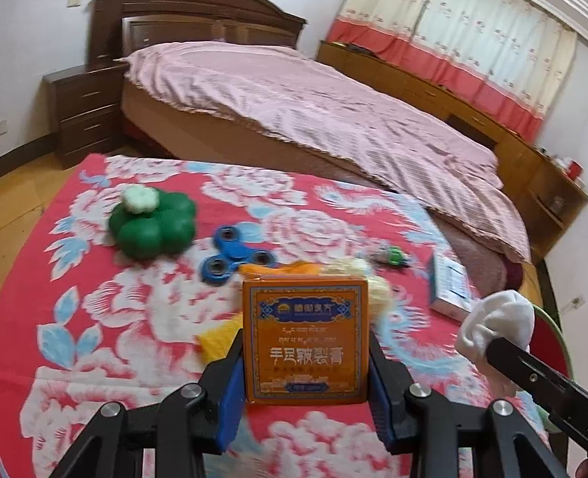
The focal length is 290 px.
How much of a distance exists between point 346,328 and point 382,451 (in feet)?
0.48

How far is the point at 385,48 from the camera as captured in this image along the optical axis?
2574mm

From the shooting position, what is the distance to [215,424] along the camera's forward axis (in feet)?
0.21

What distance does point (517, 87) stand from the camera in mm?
2032

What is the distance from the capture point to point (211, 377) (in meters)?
0.08

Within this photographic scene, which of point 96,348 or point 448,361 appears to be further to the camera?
point 448,361

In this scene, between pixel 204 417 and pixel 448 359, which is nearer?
pixel 204 417

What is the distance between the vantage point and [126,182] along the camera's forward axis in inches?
12.46

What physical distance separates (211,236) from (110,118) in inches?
58.34

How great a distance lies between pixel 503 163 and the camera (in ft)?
7.18

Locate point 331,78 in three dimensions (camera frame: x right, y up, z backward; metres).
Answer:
(0.256, 1.170, -1.818)

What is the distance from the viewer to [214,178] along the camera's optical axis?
365mm

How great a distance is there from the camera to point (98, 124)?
118.4cm

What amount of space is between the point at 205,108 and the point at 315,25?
2.55 m

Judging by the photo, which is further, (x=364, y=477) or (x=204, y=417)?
(x=364, y=477)

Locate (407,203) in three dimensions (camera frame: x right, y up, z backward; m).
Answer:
(0.195, 0.064, -0.466)

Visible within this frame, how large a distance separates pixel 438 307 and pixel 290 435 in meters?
0.21

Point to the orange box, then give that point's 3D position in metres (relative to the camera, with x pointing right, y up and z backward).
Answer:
[305,342], at (0.004, -0.035, -0.093)
